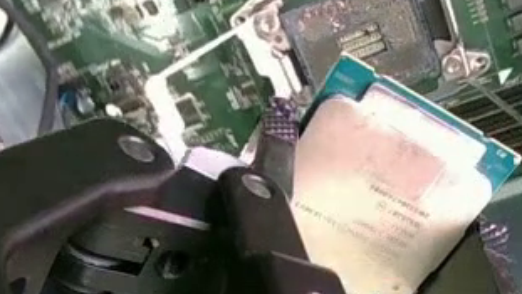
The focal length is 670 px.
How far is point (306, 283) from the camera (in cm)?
8.9
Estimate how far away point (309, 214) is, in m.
0.146
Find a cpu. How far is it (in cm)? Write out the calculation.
Pixel: (391, 204)
Endpoints: (296, 143), (459, 240)
Size in pixels = sqrt((459 - 296)^2 + (240 - 143)^2) = 190 px
True size ≈ 4.2 cm
Distance = focal length * true size / size in pixels = 670 * 4.2 / 190 = 14.8 cm
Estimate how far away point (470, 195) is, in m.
0.143
